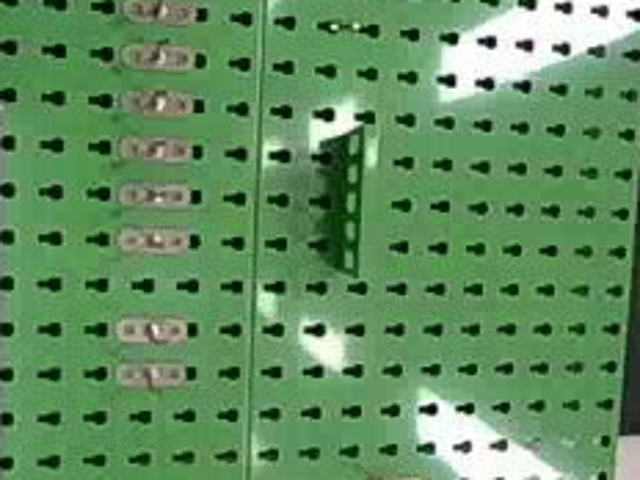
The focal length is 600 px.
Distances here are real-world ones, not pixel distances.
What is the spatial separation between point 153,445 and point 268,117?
43.5cm

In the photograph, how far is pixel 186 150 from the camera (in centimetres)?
71.2

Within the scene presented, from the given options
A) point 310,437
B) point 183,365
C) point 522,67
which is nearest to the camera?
point 183,365

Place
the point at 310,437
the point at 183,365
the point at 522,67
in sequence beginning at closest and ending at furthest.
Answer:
the point at 183,365, the point at 310,437, the point at 522,67

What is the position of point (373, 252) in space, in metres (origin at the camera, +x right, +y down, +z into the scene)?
(0.067, 0.016, 0.787)

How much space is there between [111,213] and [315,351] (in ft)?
1.021

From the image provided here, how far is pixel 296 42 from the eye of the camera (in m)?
0.746

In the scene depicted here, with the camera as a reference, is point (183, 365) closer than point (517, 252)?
Yes

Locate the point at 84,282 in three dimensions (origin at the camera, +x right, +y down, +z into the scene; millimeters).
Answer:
(-283, 51, 685)

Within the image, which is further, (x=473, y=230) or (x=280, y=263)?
(x=473, y=230)

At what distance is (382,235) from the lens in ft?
2.589

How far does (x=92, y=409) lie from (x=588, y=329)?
684 millimetres

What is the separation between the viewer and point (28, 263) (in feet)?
2.188

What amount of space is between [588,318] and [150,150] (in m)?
0.645

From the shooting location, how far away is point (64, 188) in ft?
2.209

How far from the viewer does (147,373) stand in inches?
28.02

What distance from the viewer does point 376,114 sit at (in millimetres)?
779

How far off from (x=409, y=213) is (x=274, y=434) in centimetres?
33.6

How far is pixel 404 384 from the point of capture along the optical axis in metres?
0.811

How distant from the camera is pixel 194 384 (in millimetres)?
731

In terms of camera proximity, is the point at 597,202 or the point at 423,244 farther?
the point at 597,202

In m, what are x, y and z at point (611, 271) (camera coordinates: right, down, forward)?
(0.404, 0.045, 0.889)

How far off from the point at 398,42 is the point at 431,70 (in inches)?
2.22
